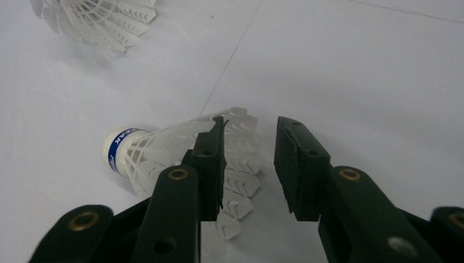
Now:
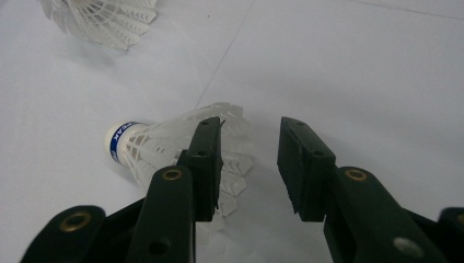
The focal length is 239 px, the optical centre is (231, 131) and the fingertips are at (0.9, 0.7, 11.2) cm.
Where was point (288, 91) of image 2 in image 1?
[295, 95]
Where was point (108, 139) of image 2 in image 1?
[106, 148]
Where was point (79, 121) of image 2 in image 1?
[73, 128]
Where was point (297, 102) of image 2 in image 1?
[304, 106]
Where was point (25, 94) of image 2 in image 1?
[14, 98]
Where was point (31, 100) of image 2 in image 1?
[20, 104]
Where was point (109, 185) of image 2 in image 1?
[106, 196]
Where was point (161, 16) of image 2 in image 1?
[161, 16]
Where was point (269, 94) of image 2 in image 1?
[276, 99]
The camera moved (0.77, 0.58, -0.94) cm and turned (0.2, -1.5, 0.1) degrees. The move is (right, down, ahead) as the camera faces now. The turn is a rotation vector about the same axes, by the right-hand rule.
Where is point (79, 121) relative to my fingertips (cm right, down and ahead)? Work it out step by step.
Match in image 1: (73, 128)
Lens distortion: small
With the camera's turn undone = (73, 128) rotated by (-0.2, 1.5, -0.1) degrees = (82, 129)
Shift in y = 129 - 121 = 8 px, too small to triangulate
Depth by eye ~ 16.4 cm
Right of the camera ~ -10.6 cm
Down from the camera ~ -0.7 cm
Offset = (right, down, depth) - fingertips = (-10.6, -0.7, 16.4) - (0.9, 0.7, 11.2) = (-11.5, -1.4, 5.2) cm
Between the fingers? no
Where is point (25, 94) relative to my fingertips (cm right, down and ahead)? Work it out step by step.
Match in image 1: (14, 98)
Lens distortion: small
With the camera's turn undone = (14, 98) rotated by (-0.2, 1.5, -0.1) degrees = (25, 100)
Shift in y = 100 - 94 = 6 px, too small to triangulate
Depth by eye ~ 18.1 cm
Right of the camera ~ -15.8 cm
Down from the camera ~ -2.8 cm
Offset = (right, down, depth) - fingertips = (-15.8, -2.8, 18.1) - (0.9, 0.7, 11.2) = (-16.7, -3.5, 6.9) cm
Between the fingers? no
